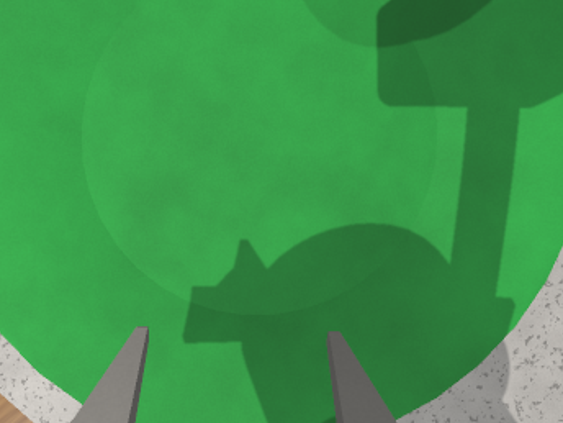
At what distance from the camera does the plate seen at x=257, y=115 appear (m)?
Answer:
About 0.236m from the camera.
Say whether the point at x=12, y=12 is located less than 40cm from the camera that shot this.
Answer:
Yes
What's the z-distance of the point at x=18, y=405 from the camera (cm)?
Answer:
24.8cm.
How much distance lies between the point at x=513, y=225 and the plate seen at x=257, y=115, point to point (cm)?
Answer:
About 11.3cm.
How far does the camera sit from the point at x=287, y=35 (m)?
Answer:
0.232m, roughly.
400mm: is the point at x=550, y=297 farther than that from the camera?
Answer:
No
